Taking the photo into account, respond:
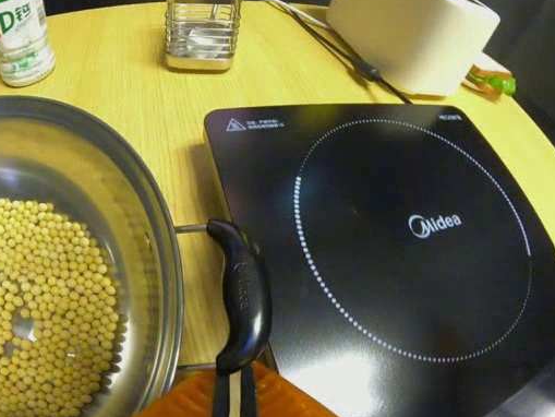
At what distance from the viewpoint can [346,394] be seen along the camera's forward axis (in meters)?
0.15

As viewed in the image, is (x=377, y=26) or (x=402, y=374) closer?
(x=402, y=374)

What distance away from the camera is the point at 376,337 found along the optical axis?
16.9 centimetres

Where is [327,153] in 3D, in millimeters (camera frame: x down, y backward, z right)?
(-42, -234, 35)

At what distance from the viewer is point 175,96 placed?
1.042 feet

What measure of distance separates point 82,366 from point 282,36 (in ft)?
1.56

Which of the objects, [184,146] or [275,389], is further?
[184,146]

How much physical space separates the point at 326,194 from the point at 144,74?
257 millimetres

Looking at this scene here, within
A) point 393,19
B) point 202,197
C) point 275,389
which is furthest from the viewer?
point 393,19

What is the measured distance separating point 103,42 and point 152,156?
9.40 inches

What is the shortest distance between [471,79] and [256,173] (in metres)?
0.42

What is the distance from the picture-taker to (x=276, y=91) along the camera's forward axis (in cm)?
35.0

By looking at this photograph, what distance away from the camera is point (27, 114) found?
181mm

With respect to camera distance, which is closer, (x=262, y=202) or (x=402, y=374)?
(x=402, y=374)

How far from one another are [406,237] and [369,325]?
6.9cm

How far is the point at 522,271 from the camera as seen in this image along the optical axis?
0.21m

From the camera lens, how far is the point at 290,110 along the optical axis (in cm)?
25.3

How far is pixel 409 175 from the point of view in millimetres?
239

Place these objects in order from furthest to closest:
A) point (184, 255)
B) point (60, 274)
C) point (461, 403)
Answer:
point (184, 255) > point (60, 274) > point (461, 403)

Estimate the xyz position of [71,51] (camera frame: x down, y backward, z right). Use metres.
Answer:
(-0.223, -0.334, -0.246)

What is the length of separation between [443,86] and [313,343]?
36.5cm

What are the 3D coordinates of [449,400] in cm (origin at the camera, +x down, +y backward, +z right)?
(12.3, -15.6, 10.5)

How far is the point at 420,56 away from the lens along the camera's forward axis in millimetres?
331
